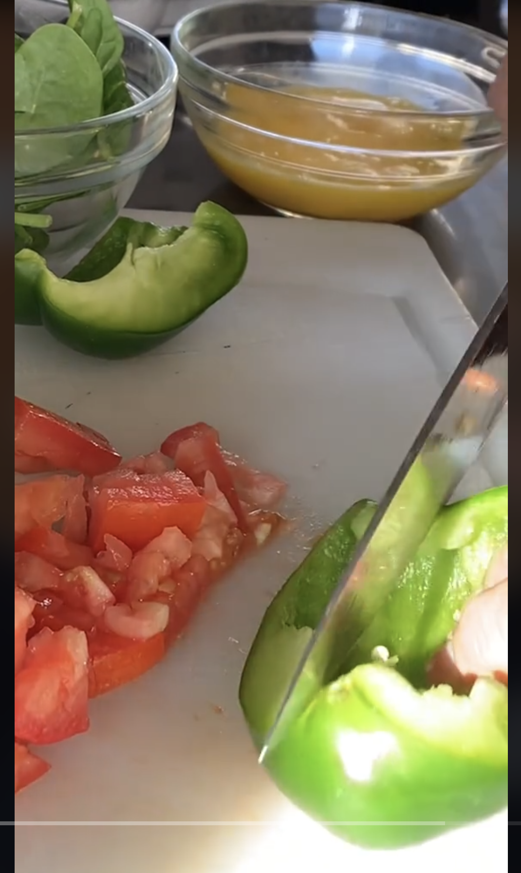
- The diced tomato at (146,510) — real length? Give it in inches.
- around 1.2 inches
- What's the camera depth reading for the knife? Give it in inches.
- around 13.9 inches
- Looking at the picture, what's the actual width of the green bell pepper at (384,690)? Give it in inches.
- around 3.1 inches
